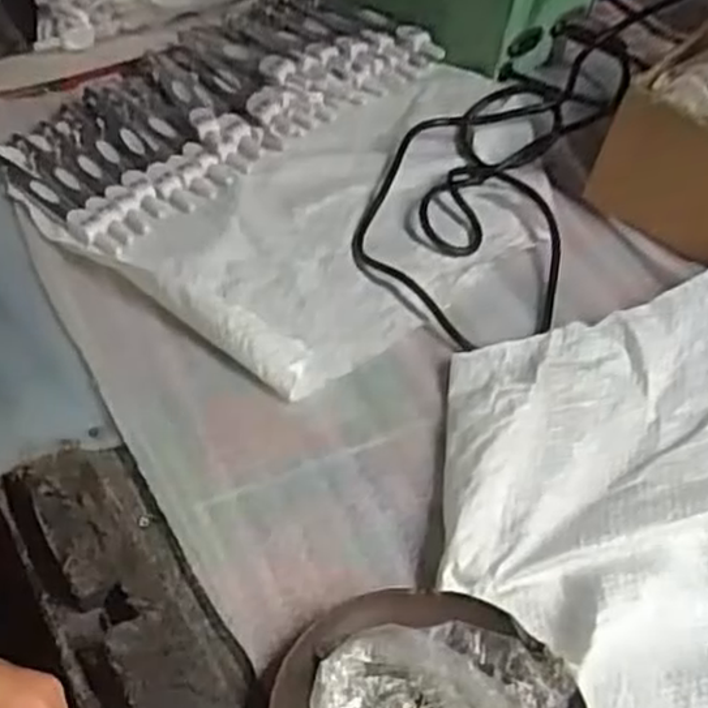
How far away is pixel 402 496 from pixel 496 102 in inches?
11.41

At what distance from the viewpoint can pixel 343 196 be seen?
0.563 m

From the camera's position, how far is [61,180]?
55.4 cm

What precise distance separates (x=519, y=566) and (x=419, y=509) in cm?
5.3

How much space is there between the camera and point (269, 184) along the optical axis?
1.869 feet

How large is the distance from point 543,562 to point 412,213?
23.8 centimetres

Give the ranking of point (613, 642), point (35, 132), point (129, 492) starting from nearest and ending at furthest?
1. point (613, 642)
2. point (129, 492)
3. point (35, 132)

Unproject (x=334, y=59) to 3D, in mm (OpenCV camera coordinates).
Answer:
(-17, -179, 622)

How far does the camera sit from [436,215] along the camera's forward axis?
1.825 ft

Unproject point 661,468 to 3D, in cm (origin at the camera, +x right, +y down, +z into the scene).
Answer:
(13.8, 5.6, 44.0)

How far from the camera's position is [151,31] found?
670mm

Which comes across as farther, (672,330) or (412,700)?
(672,330)

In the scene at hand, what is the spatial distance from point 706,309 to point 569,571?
0.574 feet

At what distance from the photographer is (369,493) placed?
42.5cm

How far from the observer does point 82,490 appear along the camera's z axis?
38.6 centimetres

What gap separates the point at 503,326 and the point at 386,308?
0.061 meters

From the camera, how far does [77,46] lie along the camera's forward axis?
654 millimetres

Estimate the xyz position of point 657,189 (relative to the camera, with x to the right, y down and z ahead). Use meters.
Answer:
(0.156, -0.081, 0.542)

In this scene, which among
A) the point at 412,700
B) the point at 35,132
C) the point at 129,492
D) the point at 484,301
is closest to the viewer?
the point at 412,700

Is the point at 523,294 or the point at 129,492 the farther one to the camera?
the point at 523,294

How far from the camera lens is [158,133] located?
1.922 feet

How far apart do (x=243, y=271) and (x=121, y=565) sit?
0.202 metres
